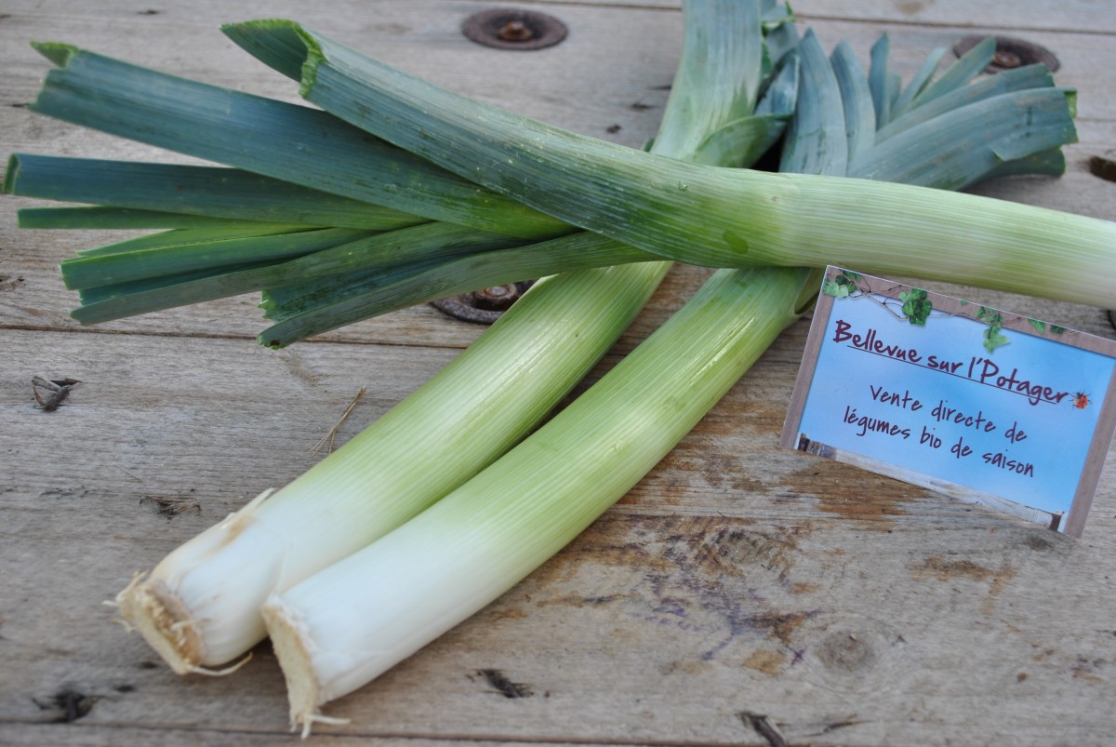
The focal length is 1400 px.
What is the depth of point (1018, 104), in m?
0.547
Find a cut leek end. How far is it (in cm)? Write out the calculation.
Position in the image: (296, 664)
Opposite edges: (275, 595), (309, 734)
Size in the image = sqrt((309 - 275)^2 + (734 - 595)^2) = 143 px
Physical size ≈ 3.9 cm
Depth = focal length * physical size / size in the image = 1400 * 3.9 / 143 = 38.2 cm
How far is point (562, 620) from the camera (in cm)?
42.6
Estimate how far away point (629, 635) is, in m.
0.421
